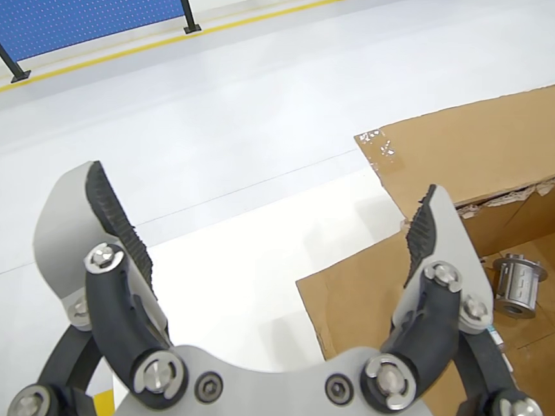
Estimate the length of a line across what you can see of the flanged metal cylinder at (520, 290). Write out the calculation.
Real size ≈ 7.2 cm
Opposite edges: (520, 255), (520, 318)
Size in pixels = 318 - 255 = 63 px
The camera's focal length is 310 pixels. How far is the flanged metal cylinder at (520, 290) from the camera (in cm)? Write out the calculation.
Depth = focal length × real size / size in pixels = 310 × 7.2 / 63 = 35.4 cm
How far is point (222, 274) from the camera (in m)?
0.433
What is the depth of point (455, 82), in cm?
182.5
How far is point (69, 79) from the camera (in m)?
2.315
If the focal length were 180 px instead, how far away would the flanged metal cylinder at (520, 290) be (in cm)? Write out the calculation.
Depth = focal length × real size / size in pixels = 180 × 7.2 / 63 = 20.6 cm
